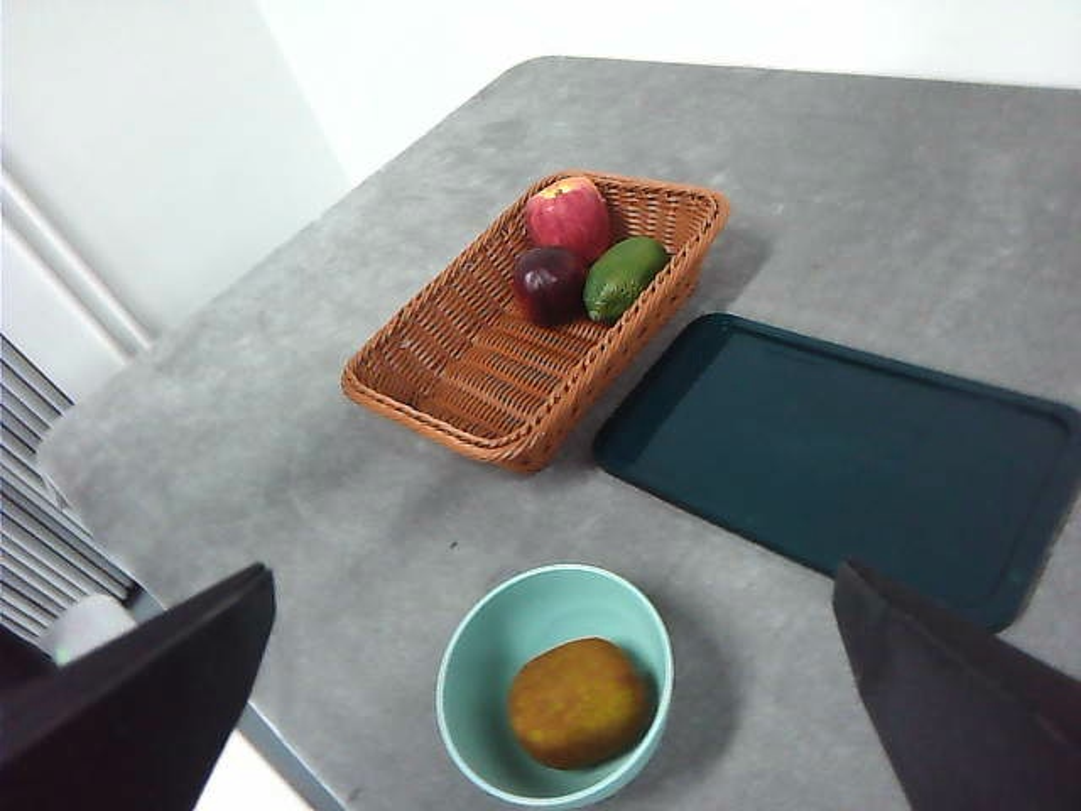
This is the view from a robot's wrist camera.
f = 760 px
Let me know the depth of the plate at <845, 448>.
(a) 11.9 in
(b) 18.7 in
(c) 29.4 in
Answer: b
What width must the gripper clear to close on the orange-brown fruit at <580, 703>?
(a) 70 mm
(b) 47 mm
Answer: a
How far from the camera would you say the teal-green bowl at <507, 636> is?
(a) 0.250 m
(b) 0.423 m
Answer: b
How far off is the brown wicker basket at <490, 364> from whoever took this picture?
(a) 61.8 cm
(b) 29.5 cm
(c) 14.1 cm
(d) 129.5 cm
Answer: a
